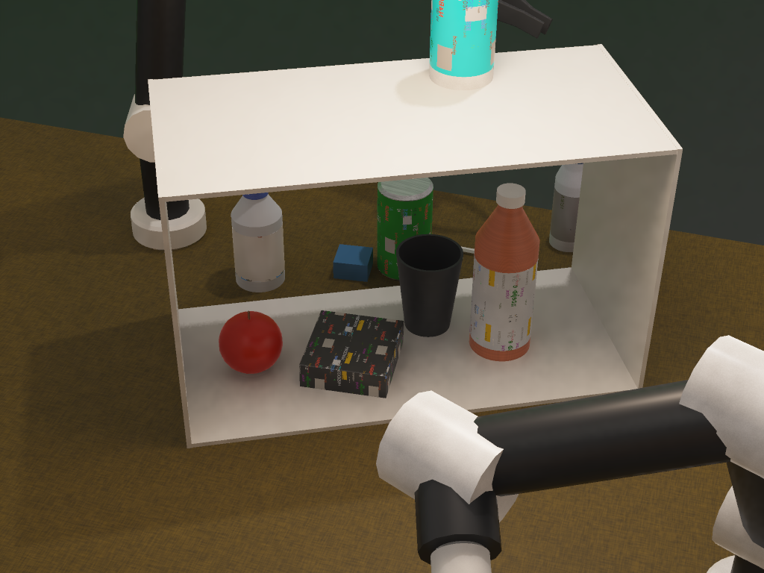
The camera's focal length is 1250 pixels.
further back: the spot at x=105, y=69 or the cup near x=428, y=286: The spot at x=105, y=69
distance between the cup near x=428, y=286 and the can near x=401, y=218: 0.12 meters
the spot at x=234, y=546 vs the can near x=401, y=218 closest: The spot at x=234, y=546
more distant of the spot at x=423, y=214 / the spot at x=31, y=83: The spot at x=31, y=83
